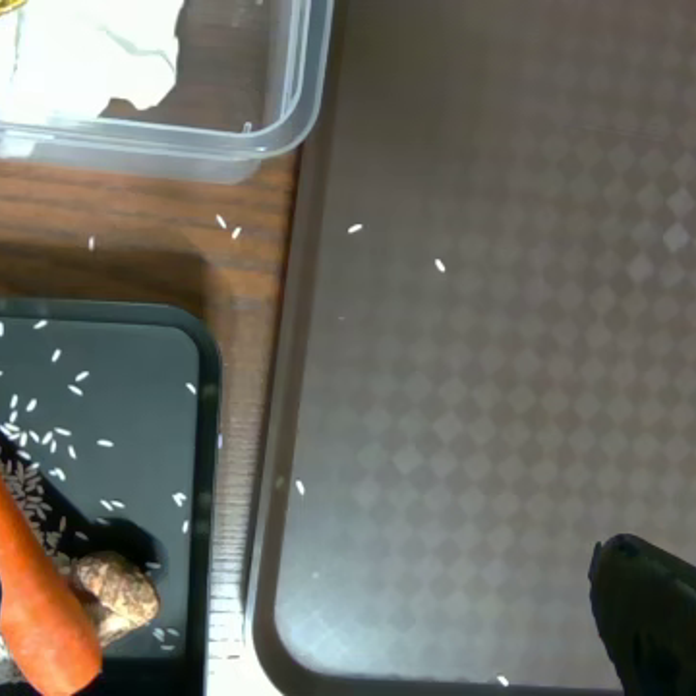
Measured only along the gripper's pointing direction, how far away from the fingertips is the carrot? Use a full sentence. To be level with the carrot, the gripper must still advance 0.097 metres.
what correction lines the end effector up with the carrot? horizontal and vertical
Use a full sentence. In the plane normal to the approach direction, the tool must move to align with the carrot by 0.095 metres to the left and 0.134 metres down.
